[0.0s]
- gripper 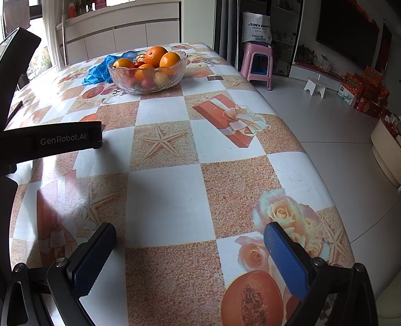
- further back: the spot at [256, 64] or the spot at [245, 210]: The spot at [256, 64]
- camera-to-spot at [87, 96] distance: 9.8 in
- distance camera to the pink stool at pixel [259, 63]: 56.6 in
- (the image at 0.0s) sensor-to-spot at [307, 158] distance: 6.4 in
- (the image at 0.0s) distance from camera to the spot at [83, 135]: 3.8 in
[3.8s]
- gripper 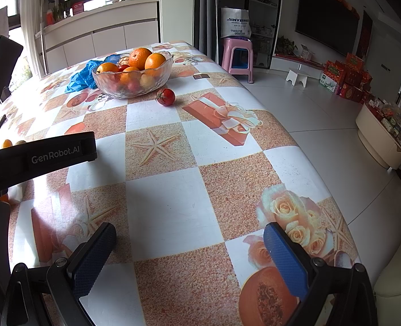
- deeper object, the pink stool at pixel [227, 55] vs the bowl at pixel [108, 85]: The pink stool
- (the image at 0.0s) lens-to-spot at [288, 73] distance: 72.8 in
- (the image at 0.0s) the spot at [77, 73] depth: 14.4 in
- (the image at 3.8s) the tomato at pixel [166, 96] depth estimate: 7.8 in
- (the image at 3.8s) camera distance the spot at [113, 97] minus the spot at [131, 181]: 3.3 in
